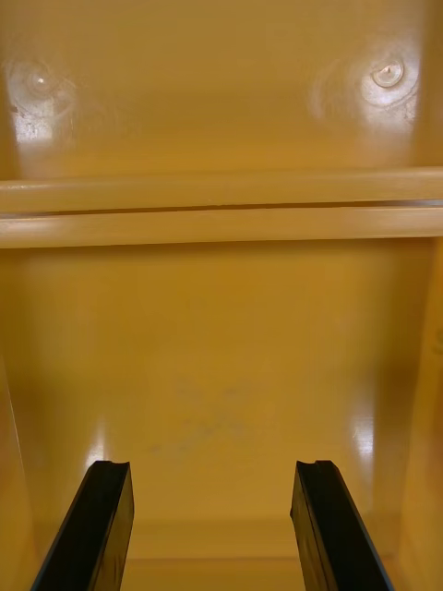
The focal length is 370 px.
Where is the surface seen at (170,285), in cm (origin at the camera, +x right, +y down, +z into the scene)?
(-2.9, -0.6, 24.6)

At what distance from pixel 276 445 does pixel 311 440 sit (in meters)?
0.03

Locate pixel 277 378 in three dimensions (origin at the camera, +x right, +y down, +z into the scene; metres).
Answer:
(0.046, 0.060, 0.264)

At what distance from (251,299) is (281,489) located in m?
0.16

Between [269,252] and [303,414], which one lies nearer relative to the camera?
[269,252]

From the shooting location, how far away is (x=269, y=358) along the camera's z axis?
26.0cm

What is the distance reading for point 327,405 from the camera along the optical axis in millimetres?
269

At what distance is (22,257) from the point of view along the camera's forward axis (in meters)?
0.24

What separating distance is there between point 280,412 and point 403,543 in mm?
158

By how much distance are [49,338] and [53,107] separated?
5.89 inches

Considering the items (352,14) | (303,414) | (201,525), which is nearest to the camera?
(352,14)

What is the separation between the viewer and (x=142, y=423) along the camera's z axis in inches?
10.67

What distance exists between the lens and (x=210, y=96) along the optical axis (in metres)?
0.22

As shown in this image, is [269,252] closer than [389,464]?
Yes

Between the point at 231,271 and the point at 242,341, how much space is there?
0.166 feet

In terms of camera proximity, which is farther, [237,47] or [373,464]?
[373,464]

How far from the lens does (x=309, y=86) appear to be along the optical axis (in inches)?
8.57

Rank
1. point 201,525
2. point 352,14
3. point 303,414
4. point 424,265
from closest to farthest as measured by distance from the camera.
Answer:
point 352,14 < point 424,265 < point 303,414 < point 201,525

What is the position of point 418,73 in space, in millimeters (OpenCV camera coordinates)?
(124, -134, 217)

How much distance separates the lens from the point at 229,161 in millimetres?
227

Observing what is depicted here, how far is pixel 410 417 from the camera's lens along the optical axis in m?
0.27

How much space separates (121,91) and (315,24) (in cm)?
12.0

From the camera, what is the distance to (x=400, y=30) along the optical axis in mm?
211
